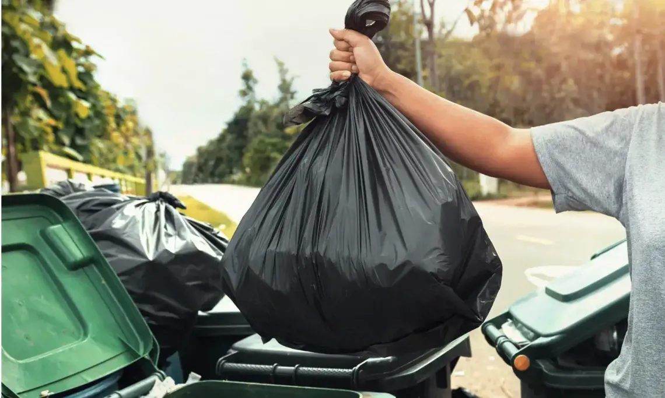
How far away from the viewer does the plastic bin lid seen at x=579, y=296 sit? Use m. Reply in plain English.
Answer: Around 2.17 metres.
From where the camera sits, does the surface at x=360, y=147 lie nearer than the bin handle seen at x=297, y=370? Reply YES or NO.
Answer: YES
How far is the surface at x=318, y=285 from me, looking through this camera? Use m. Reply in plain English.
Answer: It's roughly 1.45 metres from the lens.
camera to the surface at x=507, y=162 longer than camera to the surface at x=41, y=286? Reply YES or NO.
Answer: NO
